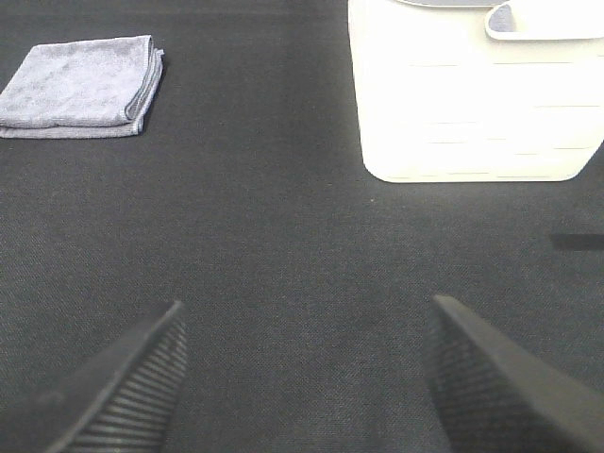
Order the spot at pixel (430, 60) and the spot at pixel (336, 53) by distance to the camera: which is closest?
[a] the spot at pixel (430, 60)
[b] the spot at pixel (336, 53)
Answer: [a]
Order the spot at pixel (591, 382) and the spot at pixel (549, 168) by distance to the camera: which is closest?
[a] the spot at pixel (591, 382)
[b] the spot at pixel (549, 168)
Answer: [a]
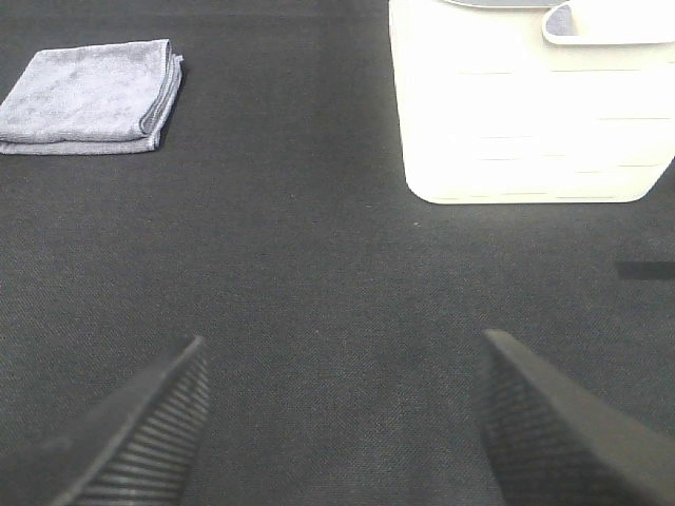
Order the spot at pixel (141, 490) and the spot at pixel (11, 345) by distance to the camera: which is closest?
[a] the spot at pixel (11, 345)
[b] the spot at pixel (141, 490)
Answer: [b]
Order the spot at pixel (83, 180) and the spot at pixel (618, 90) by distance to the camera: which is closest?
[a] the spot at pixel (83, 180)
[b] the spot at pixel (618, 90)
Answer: [b]
